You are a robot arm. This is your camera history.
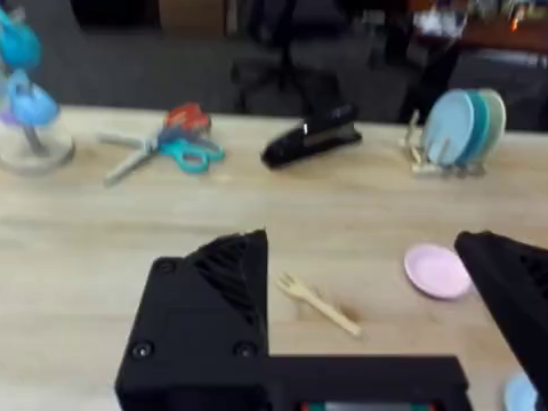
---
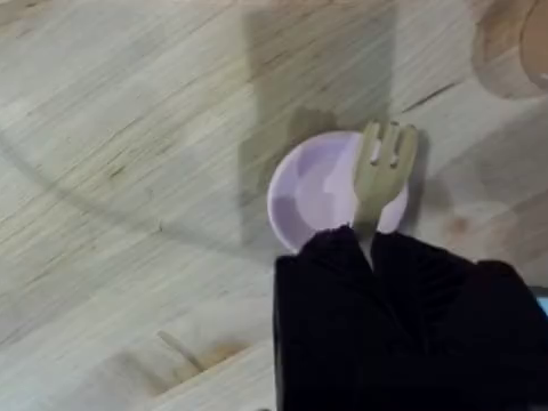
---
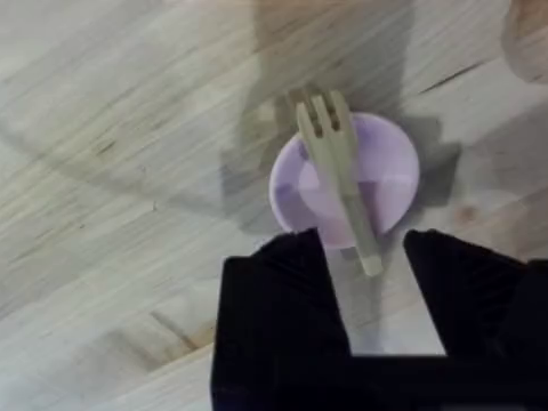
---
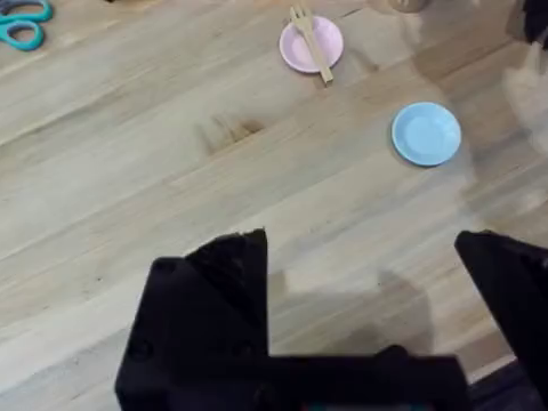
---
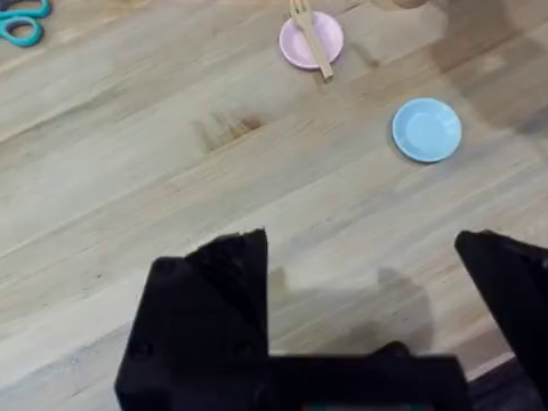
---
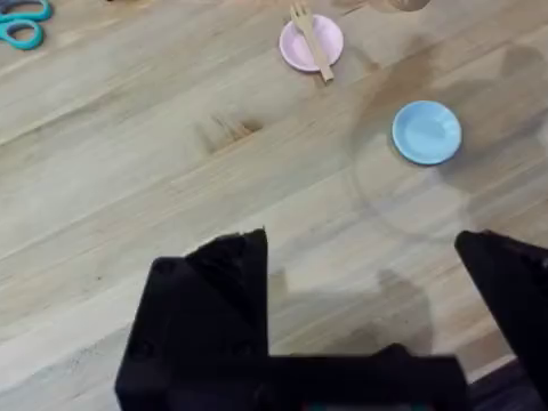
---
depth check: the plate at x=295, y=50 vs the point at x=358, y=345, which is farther It's the plate at x=295, y=50.
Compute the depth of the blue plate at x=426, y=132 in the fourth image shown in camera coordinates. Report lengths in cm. Somewhere near 49.6 cm.
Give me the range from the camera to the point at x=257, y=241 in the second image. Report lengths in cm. 25.1 cm.
